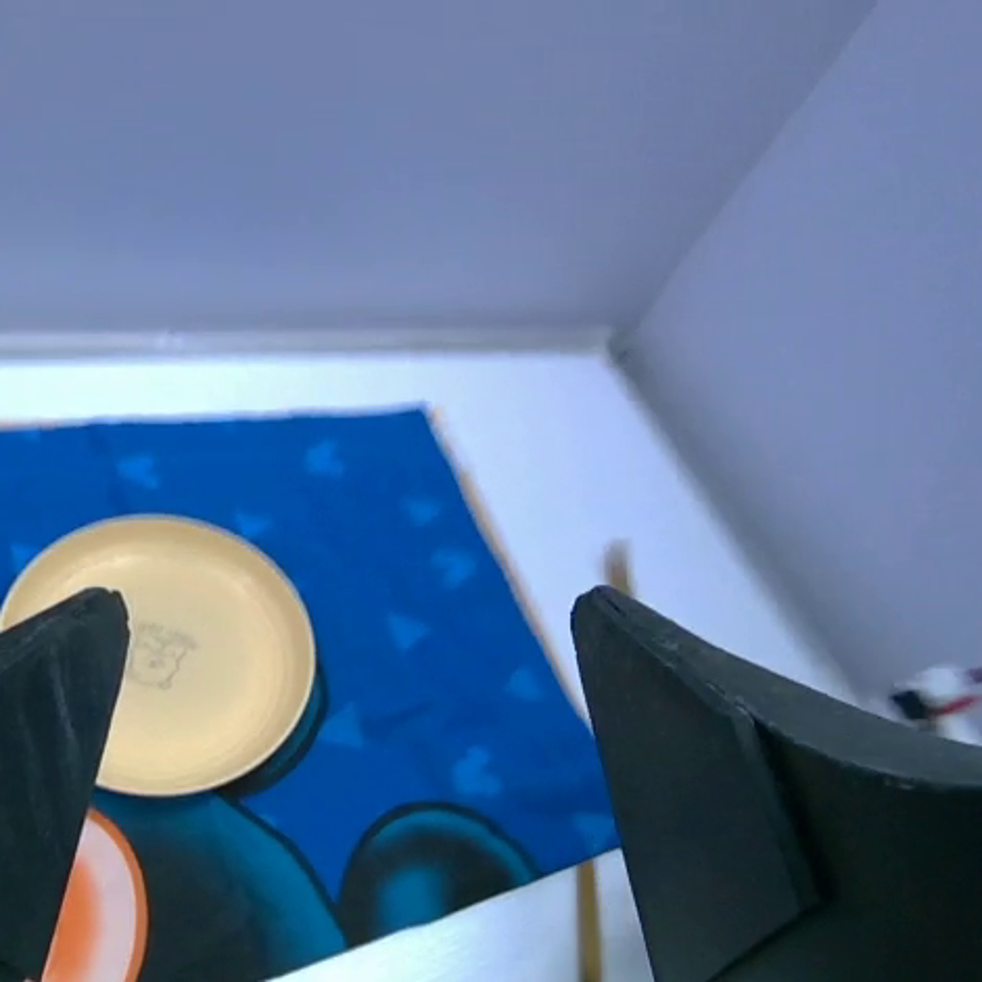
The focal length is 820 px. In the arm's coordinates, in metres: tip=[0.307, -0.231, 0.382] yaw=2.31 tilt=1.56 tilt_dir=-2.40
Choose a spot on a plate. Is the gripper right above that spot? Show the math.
Plate: pixel (220, 667)
Going straight down, the gripper lands at: (157, 961)
Gap right in the picture ≈ 0.013 m
Gap up in the picture ≈ 0.176 m
Picture right, in the arm's axes = (cos(yaw), sin(yaw)) = (cos(2.31), sin(2.31)) = (-0.674, 0.739)
Picture up, in the arm's axes = (-sin(yaw), cos(yaw)) = (-0.739, -0.674)
Move = gap right * picture right + gap up * picture up = 0.013 * (-0.674, 0.739) + 0.176 * (-0.739, -0.674) = (-0.139, -0.109) m
Goal = tip + move = (0.307, -0.231) + (-0.139, -0.109) = (0.168, -0.340) m
Distance to move = sqrt((-0.139)^2 + (-0.109)^2) = 0.177 m
Lined up (within 0.02 m)? 0.177 >= 0.02, so no
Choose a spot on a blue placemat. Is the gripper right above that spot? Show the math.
Blue placemat: pixel (439, 782)
Going straight down, the gripper lands at: (157, 961)
Gap right in the picture ≈ 0.168 m
Gap up in the picture ≈ 0.117 m
Picture right, in the arm's axes = (cos(yaw), sin(yaw)) = (cos(2.31), sin(2.31)) = (-0.674, 0.739)
Picture up, in the arm's axes = (-sin(yaw), cos(yaw)) = (-0.739, -0.674)
Move = gap right * picture right + gap up * picture up = 0.168 * (-0.674, 0.739) + 0.117 * (-0.739, -0.674) = (-0.200, 0.045) m
Goal = tip + move = (0.307, -0.231) + (-0.200, 0.045) = (0.107, -0.186) m
Distance to move = sqrt((-0.200)^2 + 0.045^2) = 0.205 m
Lined up (within 0.02 m)? 0.205 >= 0.02, so no
